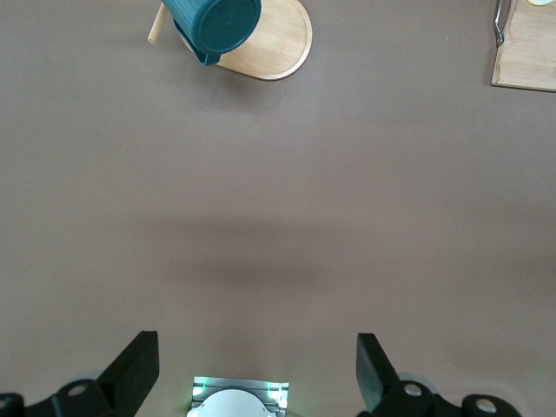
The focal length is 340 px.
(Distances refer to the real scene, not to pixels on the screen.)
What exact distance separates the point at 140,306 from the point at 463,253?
24.62 inches

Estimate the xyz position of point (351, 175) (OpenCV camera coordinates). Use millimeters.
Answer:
(126, -66, 598)

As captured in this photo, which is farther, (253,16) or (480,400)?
(253,16)

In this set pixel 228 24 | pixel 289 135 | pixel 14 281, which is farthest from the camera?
pixel 14 281

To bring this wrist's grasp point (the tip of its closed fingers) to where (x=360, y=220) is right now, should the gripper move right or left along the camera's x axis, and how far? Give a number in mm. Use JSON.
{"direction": "right", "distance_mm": 157}

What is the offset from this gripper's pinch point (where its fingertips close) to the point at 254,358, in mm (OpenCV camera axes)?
(-43, 232, 510)

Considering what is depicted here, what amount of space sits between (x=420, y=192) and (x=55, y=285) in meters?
0.699

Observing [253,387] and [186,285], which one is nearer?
[186,285]

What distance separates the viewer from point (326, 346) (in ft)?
2.210

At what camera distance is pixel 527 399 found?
2.360 feet

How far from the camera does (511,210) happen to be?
623 mm

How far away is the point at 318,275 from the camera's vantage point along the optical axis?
0.639 m

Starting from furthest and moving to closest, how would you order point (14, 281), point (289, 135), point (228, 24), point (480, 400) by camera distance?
1. point (14, 281)
2. point (289, 135)
3. point (228, 24)
4. point (480, 400)

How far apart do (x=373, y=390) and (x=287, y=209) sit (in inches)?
19.35

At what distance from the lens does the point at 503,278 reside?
0.653m

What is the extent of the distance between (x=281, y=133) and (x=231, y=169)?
108mm

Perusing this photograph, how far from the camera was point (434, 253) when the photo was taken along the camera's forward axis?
63.6 centimetres

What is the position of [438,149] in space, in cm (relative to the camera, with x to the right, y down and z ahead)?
(27.9, -11.0, 59.3)

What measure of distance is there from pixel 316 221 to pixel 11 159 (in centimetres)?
53.9

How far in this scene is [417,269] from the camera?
2.109ft

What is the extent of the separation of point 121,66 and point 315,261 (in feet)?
1.552

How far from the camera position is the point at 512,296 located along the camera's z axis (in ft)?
2.174

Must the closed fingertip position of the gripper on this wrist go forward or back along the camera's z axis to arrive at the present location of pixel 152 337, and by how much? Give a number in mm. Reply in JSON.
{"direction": "back", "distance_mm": 22}

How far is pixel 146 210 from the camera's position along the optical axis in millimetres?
600

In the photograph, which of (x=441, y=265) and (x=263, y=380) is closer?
(x=441, y=265)

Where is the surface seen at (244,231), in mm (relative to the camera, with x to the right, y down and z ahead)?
(-66, 35, 615)

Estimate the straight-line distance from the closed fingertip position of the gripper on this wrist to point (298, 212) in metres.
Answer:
0.452
